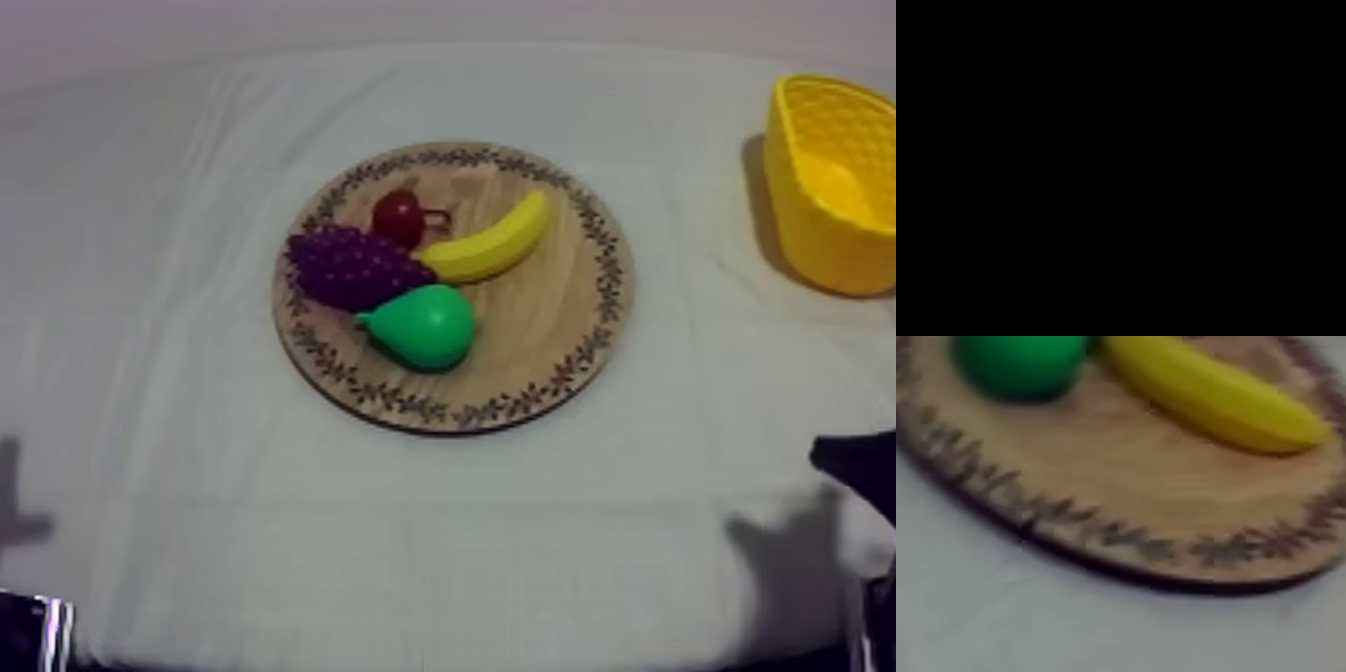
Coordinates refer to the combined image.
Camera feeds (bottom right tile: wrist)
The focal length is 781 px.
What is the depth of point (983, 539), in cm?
32.6
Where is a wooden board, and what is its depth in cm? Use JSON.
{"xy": [1183, 500], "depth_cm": 37.2}
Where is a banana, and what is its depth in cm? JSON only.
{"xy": [1213, 390], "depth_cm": 38.9}
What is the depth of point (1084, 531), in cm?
33.1
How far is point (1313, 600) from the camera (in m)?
0.372
